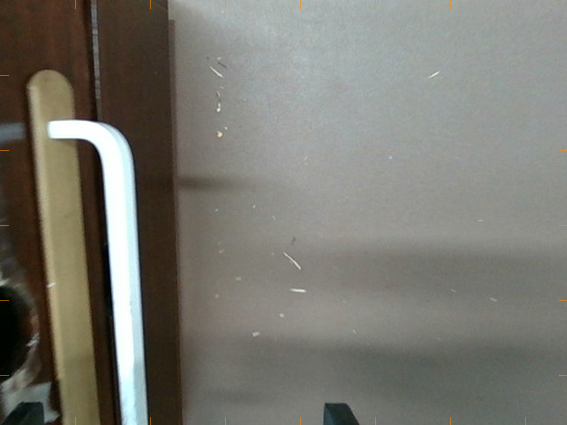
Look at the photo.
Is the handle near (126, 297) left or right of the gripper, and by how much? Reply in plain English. 2.7 centimetres left, approximately.
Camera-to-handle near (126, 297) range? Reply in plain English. 20.1 centimetres, roughly.
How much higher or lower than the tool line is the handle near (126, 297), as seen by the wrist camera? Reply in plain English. Around 3.5 centimetres up, I think.
